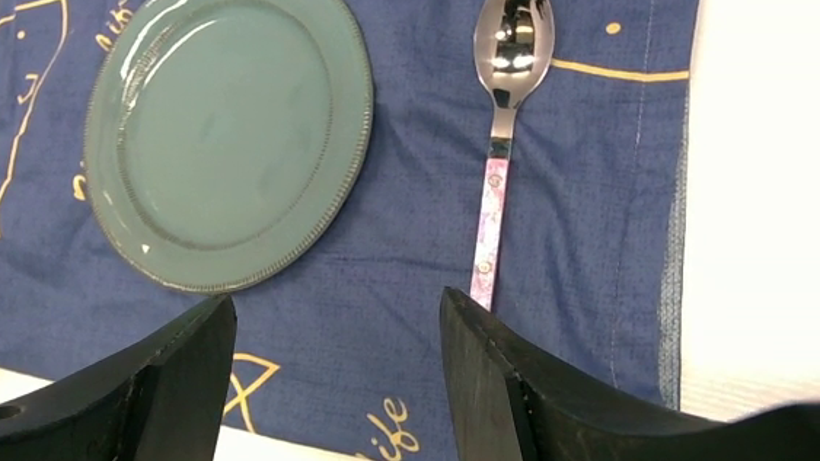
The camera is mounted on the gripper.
Question: How far is the blue cloth seen at column 414, row 169 displaced sideways from the gripper fingers? Measure in centimetres.
Answer: right by 3.8 cm

